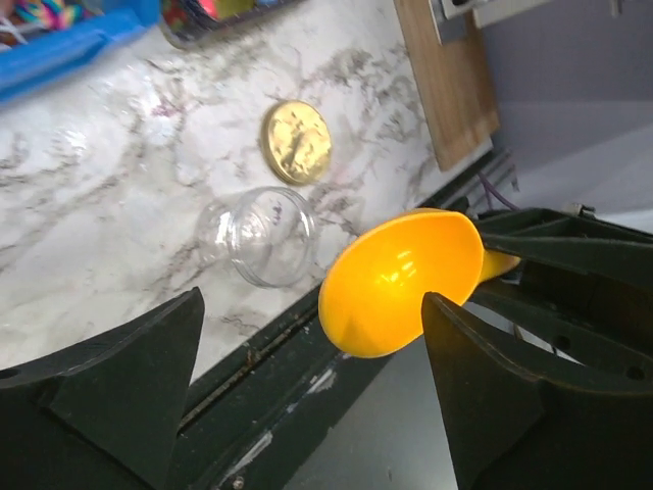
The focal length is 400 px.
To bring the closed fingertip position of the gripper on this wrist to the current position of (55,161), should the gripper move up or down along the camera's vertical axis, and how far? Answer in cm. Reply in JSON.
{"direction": "up", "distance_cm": 7.8}

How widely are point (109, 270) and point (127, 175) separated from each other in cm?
7.1

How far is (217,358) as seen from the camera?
34.9 cm

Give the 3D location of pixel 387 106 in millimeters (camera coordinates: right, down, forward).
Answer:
(75, -187, 520)

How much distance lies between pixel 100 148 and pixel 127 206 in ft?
0.145

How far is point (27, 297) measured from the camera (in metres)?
0.253

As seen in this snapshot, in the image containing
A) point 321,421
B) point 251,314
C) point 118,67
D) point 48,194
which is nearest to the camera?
point 48,194

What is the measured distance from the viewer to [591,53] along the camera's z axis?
622 millimetres

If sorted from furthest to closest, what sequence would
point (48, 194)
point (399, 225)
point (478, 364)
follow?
point (48, 194)
point (399, 225)
point (478, 364)

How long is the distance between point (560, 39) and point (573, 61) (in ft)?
0.138

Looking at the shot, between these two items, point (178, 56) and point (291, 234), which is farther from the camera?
point (291, 234)

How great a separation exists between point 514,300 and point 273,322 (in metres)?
0.242

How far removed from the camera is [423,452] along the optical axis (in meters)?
0.577

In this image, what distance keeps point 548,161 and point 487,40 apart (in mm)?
251

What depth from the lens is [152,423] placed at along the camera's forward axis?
0.105m

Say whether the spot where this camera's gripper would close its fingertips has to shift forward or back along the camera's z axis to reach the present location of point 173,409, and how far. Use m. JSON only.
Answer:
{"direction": "back", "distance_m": 0.029}

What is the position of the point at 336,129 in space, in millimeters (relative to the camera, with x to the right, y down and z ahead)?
(7, -137, 453)

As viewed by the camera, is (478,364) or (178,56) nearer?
(478,364)

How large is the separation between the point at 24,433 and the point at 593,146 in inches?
33.02

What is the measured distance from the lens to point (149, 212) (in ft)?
1.008

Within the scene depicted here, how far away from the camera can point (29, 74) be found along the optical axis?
21.3 cm

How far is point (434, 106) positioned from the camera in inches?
23.21

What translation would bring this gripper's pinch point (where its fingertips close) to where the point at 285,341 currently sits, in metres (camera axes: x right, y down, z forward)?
(-0.039, 0.074, 0.258)

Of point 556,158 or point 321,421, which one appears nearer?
point 321,421

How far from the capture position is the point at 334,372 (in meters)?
0.447

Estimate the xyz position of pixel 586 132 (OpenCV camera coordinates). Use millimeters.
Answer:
(446, -205, 688)

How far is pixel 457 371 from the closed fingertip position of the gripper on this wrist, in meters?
0.060
